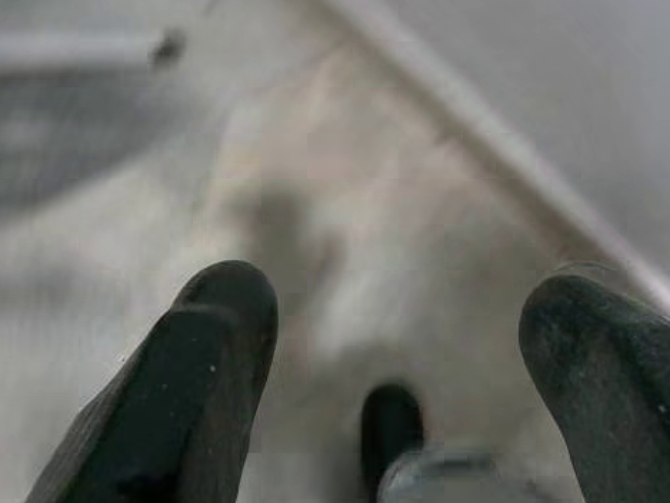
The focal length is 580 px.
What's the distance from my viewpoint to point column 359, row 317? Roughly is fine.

About 70cm from the camera.

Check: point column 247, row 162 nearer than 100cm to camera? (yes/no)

yes

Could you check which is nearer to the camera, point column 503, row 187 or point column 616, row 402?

Point column 616, row 402, it seems.

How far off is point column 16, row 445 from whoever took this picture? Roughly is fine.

Depth: 68cm.

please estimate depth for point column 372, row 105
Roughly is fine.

Roughly 75cm.

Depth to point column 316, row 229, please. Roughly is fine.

72cm from the camera.

